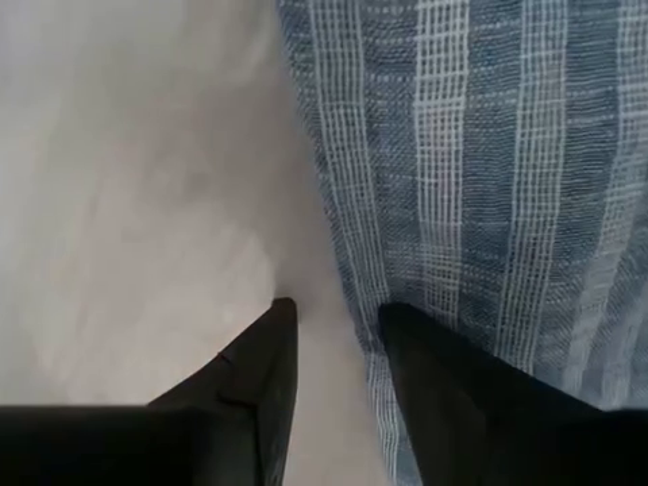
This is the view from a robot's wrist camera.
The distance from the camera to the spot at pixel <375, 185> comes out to 93 mm.
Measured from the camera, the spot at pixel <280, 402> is 71 mm away.
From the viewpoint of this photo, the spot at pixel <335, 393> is 122 mm away.
